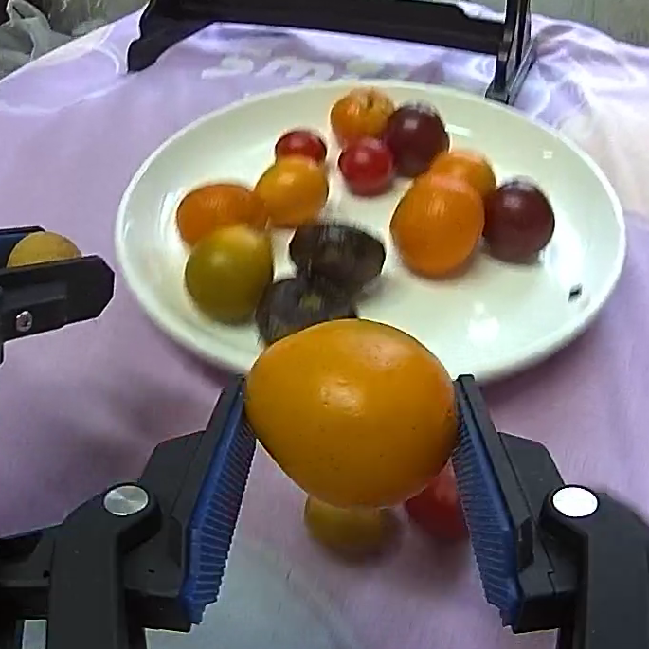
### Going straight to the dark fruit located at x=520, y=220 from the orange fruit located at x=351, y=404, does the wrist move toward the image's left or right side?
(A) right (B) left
(A) right

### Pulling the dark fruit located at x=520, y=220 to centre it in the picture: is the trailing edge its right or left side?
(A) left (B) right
(B) right

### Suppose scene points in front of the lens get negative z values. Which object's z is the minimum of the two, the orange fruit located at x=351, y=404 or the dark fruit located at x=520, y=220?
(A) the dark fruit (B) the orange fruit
(A) the dark fruit

